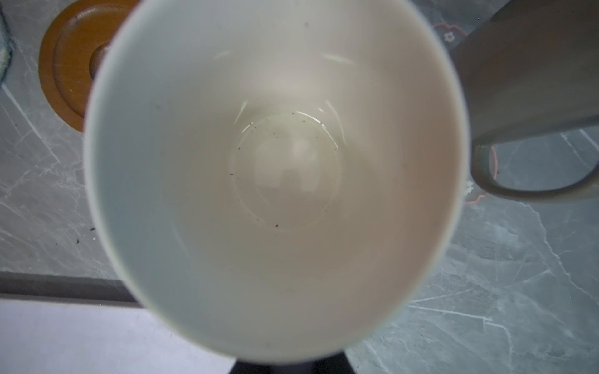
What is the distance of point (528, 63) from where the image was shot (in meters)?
0.101

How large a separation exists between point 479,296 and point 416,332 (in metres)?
0.066

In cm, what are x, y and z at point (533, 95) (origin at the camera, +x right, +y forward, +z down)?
(12.1, 10.5, -4.0)

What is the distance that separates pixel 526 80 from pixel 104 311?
0.310 meters

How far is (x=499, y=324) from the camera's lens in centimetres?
19.4

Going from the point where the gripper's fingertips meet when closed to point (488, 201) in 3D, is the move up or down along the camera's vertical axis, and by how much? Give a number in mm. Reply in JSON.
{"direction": "up", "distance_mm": 33}

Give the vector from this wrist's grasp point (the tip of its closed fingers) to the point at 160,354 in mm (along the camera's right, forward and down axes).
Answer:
(-106, 77, 82)

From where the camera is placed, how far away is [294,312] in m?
0.077

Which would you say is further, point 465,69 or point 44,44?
point 44,44

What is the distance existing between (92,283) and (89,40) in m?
0.182

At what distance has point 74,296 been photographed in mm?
170

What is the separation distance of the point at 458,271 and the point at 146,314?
272 mm

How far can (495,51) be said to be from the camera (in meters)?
0.115

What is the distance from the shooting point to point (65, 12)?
163 mm

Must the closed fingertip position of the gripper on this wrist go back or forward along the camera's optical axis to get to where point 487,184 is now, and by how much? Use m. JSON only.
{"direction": "forward", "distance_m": 0.051}

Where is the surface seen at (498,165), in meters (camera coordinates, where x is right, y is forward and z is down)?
(0.194, 0.198, -0.013)

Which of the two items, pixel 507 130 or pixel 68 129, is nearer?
pixel 507 130

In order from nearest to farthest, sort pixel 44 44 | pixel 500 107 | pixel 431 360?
pixel 500 107, pixel 44 44, pixel 431 360

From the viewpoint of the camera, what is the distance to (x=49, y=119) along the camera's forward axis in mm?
171

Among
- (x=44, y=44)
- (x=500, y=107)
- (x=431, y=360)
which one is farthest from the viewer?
(x=431, y=360)

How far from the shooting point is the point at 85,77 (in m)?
0.166

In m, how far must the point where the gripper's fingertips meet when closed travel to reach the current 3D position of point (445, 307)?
0.180

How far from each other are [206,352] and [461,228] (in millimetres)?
246

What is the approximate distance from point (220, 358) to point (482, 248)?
0.818 ft

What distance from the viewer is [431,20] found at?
19.6 centimetres

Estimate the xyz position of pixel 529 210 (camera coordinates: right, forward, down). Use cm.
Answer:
(22.4, 19.9, 2.6)
